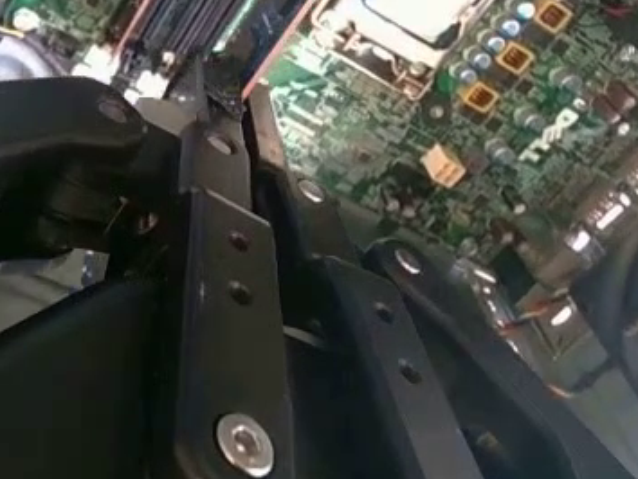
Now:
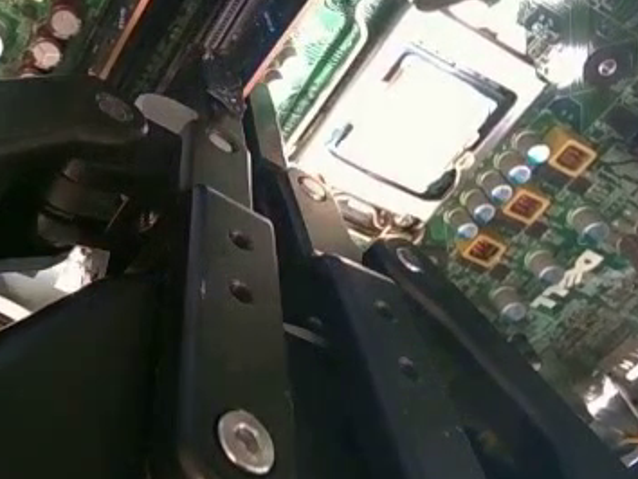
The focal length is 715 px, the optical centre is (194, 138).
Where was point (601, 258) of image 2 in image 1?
[576, 116]
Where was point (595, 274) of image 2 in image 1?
[572, 131]
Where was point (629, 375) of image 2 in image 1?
[600, 224]
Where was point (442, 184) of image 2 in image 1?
[448, 36]
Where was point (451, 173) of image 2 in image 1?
[456, 26]
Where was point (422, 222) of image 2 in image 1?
[432, 70]
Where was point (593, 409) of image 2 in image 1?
[569, 252]
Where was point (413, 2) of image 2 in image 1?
out of view
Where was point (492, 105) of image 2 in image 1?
out of view
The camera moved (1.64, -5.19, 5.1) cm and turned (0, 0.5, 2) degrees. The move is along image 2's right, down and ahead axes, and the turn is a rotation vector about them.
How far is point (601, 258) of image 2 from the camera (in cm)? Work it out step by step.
In image 1: (576, 116)
Lens distortion: small
Corrected for the turn = (576, 116) rotated by (0, -0.5, -2) degrees = (567, 103)
Shift in y = 103 - 258 = -155 px
Pixels from centre = 103 - 138 = -35 px
Depth = (focal length × move down - pixels from centre × move ahead) / shift = (715 × (-5.19) - (-35) × 5.1) / (-155) = (-3710.85 - (-178.5)) / (-155) = -3532.35 / (-155) = 22.8 cm
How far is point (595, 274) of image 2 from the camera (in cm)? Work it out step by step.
In image 1: (572, 131)
Lens distortion: small
Corrected for the turn = (572, 131) rotated by (0, -0.5, -2) degrees = (564, 118)
Shift in y = 118 - 274 = -156 px
Pixels from centre = 118 - 138 = -20 px
Depth = (focal length × move down - pixels from centre × move ahead) / shift = (715 × (-5.19) - (-20) × 5.1) / (-156) = (-3710.85 - (-102)) / (-156) = -3608.85 / (-156) = 23.1 cm
